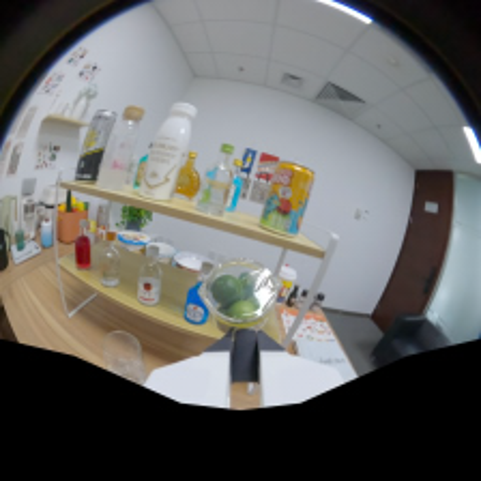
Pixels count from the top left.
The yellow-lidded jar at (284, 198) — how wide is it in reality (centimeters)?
4.9 cm

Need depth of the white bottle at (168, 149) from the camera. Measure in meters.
0.211 m

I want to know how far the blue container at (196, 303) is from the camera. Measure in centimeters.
25.7 cm

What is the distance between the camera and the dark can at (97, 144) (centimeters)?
22.0 cm

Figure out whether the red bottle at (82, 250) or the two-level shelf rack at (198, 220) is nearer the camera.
the two-level shelf rack

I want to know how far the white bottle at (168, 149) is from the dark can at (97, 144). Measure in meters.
0.166 m

